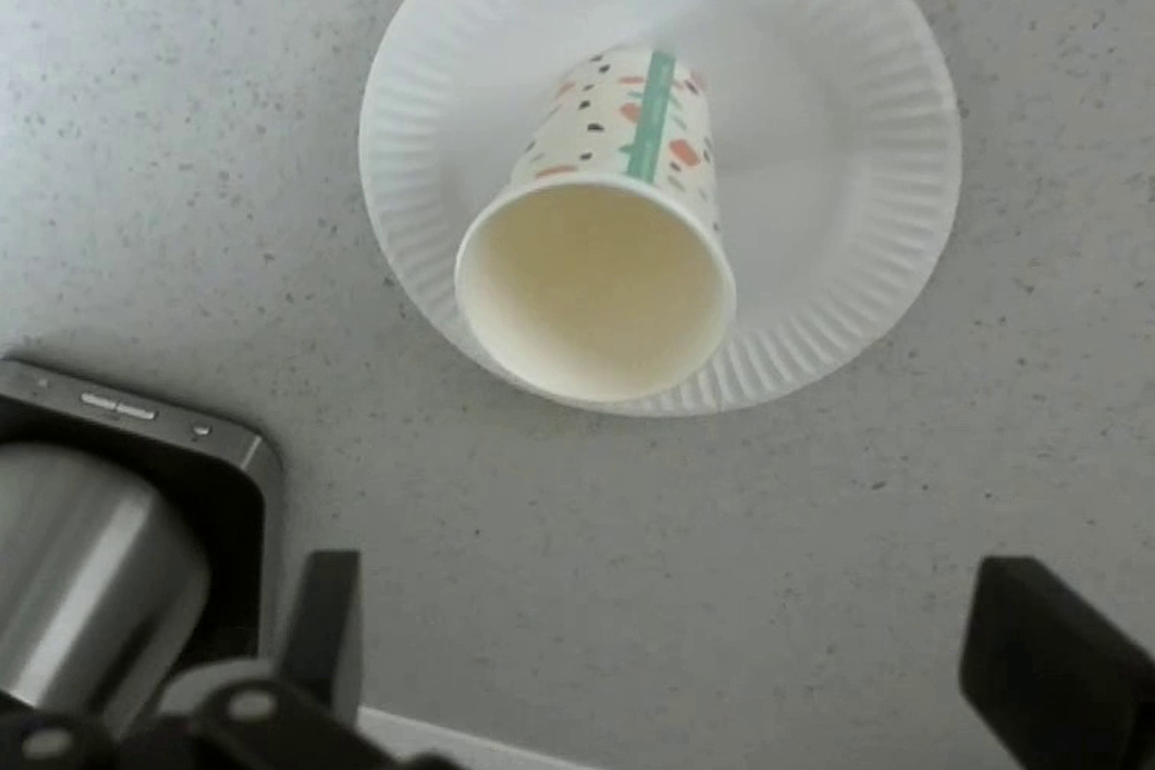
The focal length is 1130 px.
Looking at the picture, what's the actual width of the upright cup, in mm?
78 mm

What's the as-the-crow-flies distance from the paper plate seen at (x=425, y=145) to the upright cup seen at (x=599, y=244), in mm?
128 mm

The bench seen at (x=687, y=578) vs the upright cup, which is nearer the lens?
The upright cup

how long is the upright cup actually, not in the image
Use mm.
117 mm

Tell me the distance between the coffee maker seen at (x=48, y=561) and the bench. Use mm.
314 mm

